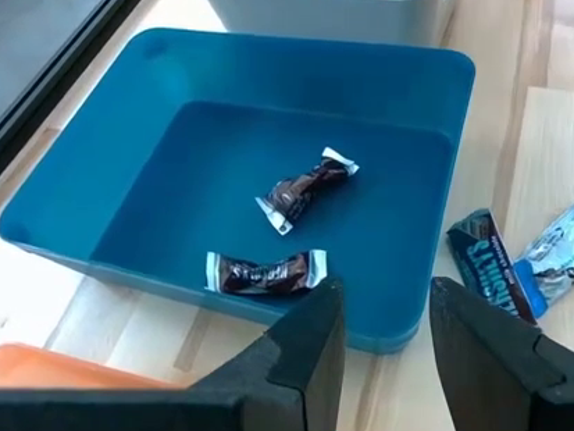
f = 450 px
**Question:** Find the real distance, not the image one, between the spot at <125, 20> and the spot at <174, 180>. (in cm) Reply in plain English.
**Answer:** Straight-line distance, the spot at <125, 20> to the spot at <174, 180>: 23.5 centimetres.

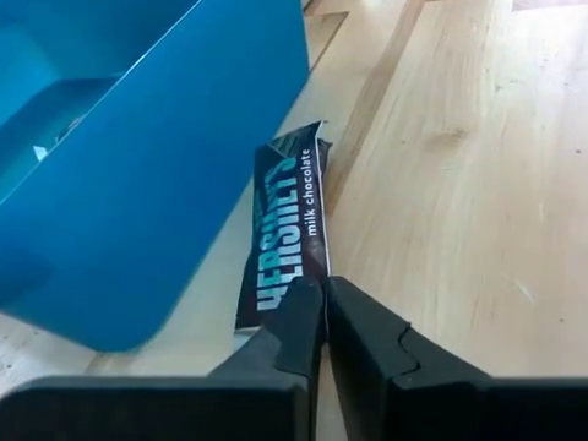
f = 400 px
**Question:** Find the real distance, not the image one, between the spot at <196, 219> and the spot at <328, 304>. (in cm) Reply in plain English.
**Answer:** Straight-line distance, the spot at <196, 219> to the spot at <328, 304>: 6.4 centimetres.

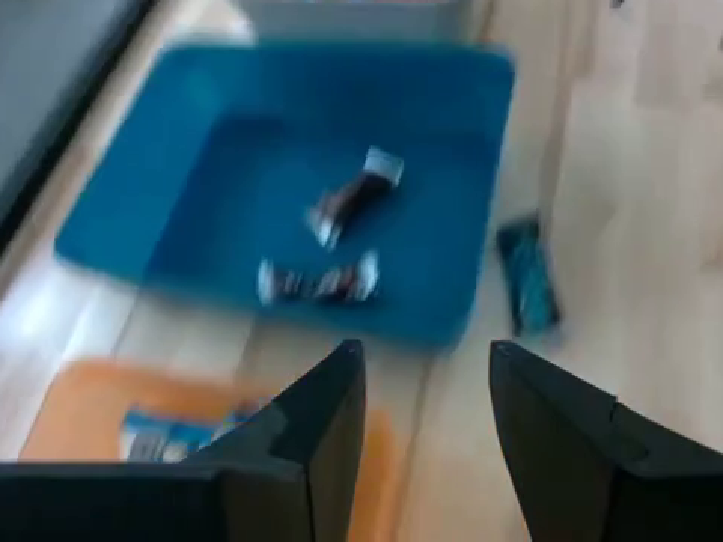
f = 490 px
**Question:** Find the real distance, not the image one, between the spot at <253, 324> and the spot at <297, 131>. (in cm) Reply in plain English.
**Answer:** Straight-line distance, the spot at <253, 324> to the spot at <297, 131>: 15.9 centimetres.

